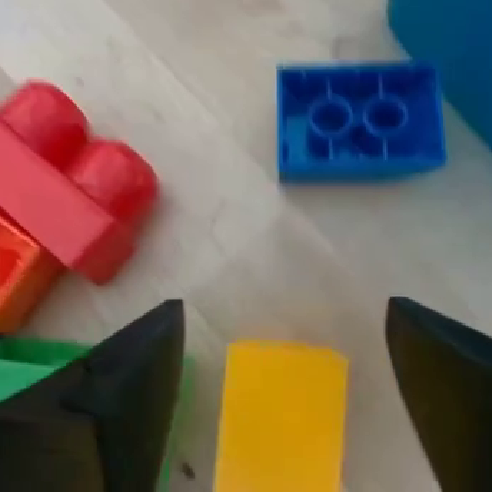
I'm wondering whether the blue brick @ column 359, row 110 is less wide than 3 inches.
Answer: Yes
